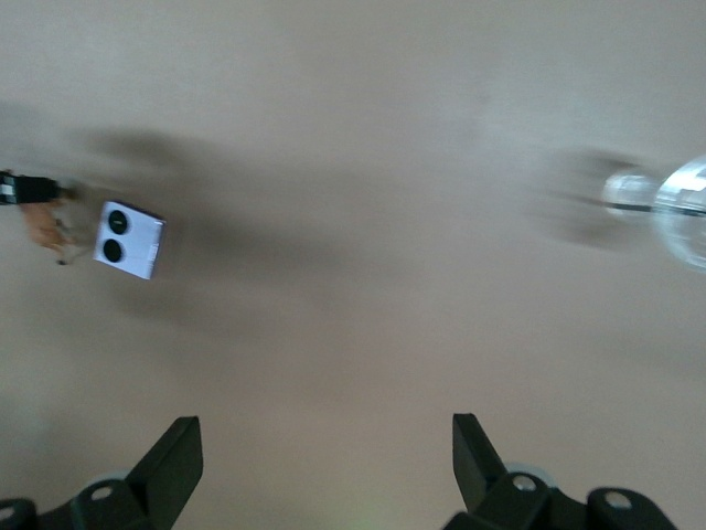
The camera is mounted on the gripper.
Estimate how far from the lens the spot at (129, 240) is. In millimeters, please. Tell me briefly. The spot at (129, 240) appears at a camera distance of 544mm.
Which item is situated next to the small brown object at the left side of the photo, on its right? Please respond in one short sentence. A pale rectangular object with two black circles is next to the small brown object.
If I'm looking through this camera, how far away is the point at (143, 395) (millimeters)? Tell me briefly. The camera is separated from the point at (143, 395) by 628mm.
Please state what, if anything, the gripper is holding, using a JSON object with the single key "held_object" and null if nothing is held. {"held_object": null}
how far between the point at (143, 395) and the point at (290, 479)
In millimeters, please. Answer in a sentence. Measured point to point, the point at (143, 395) and the point at (290, 479) are 251mm apart.
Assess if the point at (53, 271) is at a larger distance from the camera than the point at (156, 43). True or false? True
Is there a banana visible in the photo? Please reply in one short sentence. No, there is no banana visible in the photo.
